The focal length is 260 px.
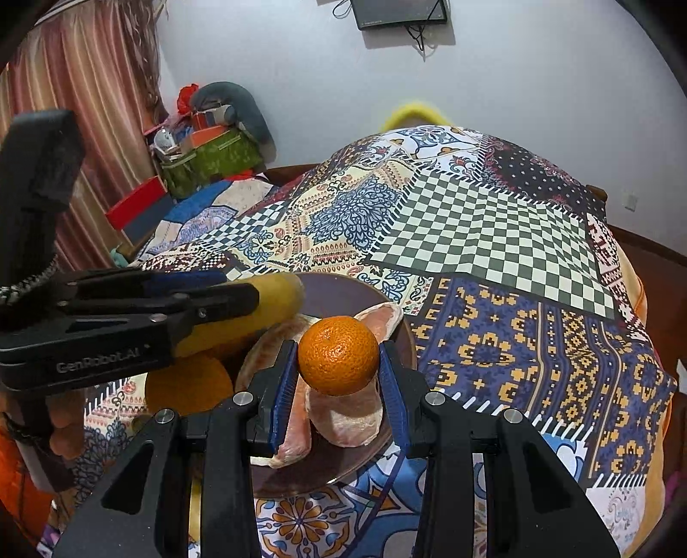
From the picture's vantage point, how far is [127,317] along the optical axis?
0.080 metres

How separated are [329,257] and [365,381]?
183 millimetres

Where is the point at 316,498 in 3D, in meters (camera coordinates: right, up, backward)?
(-0.011, -0.120, -0.113)

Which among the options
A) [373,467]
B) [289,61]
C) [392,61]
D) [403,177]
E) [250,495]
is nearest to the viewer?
[250,495]

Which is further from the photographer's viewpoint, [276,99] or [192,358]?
[276,99]

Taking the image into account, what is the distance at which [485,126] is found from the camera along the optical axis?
906 mm

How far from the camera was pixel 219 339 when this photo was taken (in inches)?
5.47

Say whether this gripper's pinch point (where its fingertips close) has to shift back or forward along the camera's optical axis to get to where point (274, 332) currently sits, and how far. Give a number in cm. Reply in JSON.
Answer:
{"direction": "forward", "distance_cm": 5.9}

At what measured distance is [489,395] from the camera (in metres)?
0.128

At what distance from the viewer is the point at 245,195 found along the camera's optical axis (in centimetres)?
86.0

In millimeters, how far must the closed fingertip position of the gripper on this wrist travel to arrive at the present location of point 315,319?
69

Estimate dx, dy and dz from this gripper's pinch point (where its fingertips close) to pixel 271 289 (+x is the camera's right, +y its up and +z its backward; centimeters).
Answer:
(-4.2, 3.4, -3.6)

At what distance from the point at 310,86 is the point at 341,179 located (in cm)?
114.3

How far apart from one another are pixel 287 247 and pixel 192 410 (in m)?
0.219

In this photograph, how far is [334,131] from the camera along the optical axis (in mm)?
1269

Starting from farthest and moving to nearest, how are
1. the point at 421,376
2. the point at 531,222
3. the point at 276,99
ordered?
the point at 276,99
the point at 531,222
the point at 421,376

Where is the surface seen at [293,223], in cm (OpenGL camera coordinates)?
(-5.7, 8.2, -34.9)

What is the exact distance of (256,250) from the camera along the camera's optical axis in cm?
31.5

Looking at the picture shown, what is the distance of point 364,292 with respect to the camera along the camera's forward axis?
0.214m

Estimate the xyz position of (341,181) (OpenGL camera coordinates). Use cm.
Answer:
(0.8, 15.5, -38.1)

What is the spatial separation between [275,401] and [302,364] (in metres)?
0.031

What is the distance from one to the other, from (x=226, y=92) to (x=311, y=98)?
1.671ft

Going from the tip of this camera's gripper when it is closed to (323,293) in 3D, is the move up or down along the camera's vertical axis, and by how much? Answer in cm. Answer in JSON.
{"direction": "up", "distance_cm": 2.9}

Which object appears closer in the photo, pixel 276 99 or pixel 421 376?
pixel 421 376

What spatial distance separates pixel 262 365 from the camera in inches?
6.54

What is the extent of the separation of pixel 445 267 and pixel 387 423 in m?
0.158
